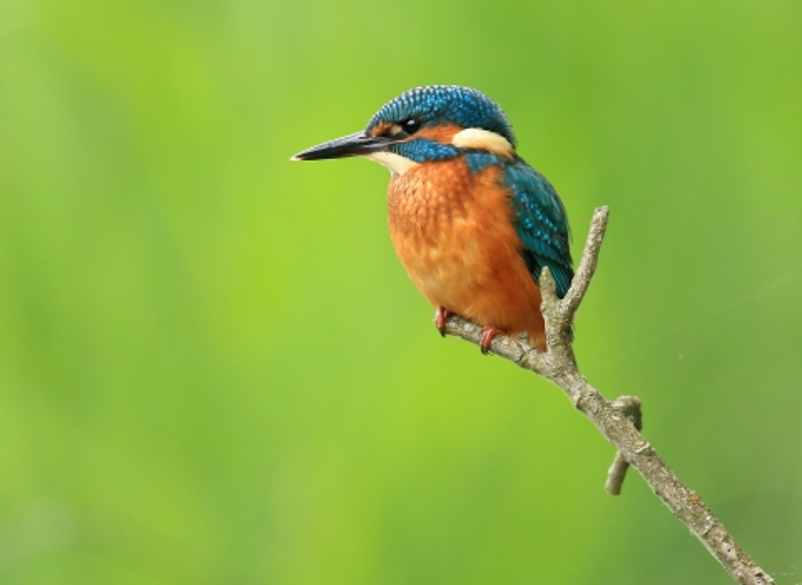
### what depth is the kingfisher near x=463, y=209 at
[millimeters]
462 mm

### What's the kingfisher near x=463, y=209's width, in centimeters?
5.3 cm

